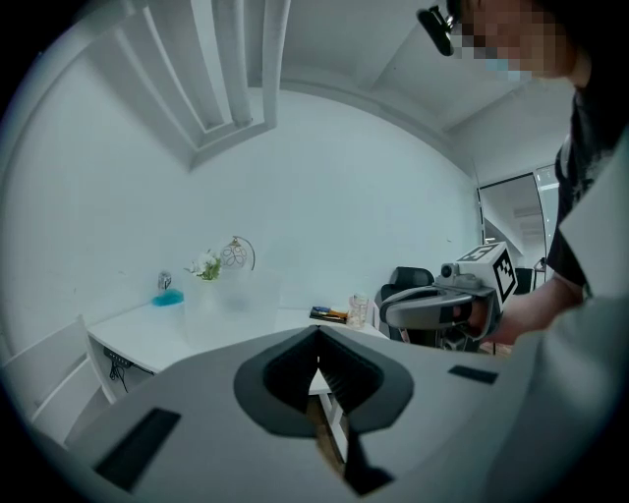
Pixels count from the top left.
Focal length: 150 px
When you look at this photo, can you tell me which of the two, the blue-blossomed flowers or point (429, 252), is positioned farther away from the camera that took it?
I can't tell, because I don't see any blue-blossomed flowers.
